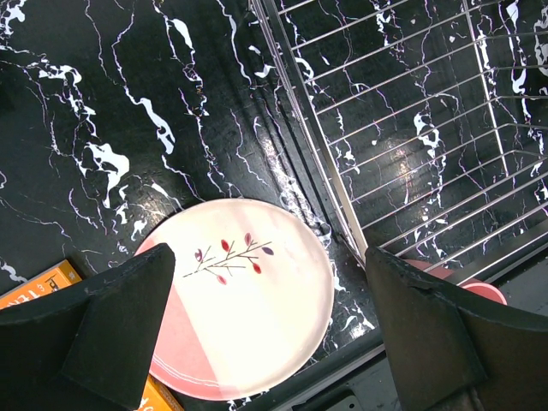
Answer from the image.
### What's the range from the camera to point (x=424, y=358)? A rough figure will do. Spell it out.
Nine centimetres.

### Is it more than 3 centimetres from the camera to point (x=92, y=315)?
Yes.

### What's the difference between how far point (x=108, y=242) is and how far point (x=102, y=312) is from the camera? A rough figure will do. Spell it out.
Twenty-two centimetres.

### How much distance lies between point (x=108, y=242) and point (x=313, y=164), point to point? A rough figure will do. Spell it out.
Twenty-one centimetres.

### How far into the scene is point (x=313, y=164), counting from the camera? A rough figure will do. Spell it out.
Thirty-four centimetres.

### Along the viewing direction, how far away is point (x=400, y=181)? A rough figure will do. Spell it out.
Thirty-six centimetres.

